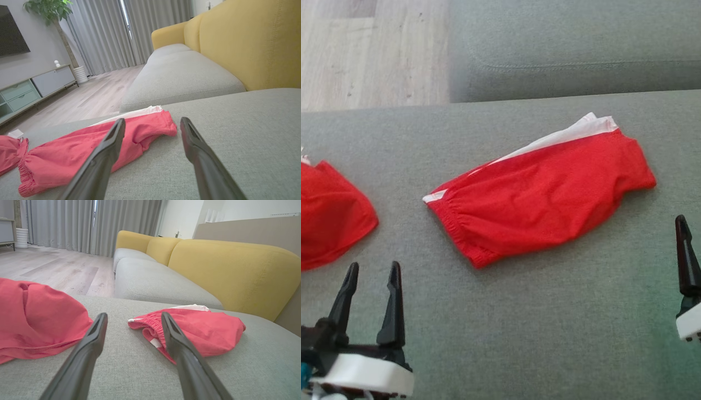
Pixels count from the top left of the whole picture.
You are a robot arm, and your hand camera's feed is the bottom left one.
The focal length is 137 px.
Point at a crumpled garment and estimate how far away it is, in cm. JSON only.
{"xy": [11, 316], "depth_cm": 15.8}
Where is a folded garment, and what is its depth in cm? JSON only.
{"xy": [200, 330], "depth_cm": 25.9}
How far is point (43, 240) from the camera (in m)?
3.120
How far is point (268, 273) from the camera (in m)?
0.627
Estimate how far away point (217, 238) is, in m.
1.362
